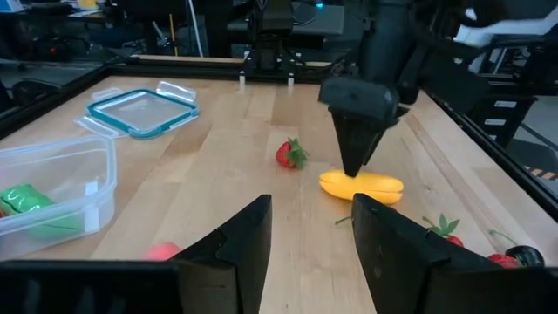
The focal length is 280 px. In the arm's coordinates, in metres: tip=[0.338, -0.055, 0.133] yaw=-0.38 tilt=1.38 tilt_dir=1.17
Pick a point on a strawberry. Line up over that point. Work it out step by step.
Strawberry: at (291, 156)
Where the gripper would land: below the picture
Offset right in the picture ≈ 0.010 m
Offset up in the picture ≈ 0.224 m
Picture right, in the arm's axes = (cos(yaw), sin(yaw)) = (cos(-0.38), sin(-0.38)) = (0.929, -0.371)
Picture up, in the arm's axes = (-sin(yaw), cos(yaw)) = (0.371, 0.929)
Move = offset right × picture right + offset up × picture up = 0.010 × (0.929, -0.371) + 0.224 × (0.371, 0.929) = (0.092, 0.204) m
Target = tip + move = (0.338, -0.055) + (0.092, 0.204) = (0.430, 0.149) m
Length of the move = √(0.092² + 0.204²) = 0.224 m
Lined up before moving (within 0.02 m)? 0.224 ≥ 0.02, so no
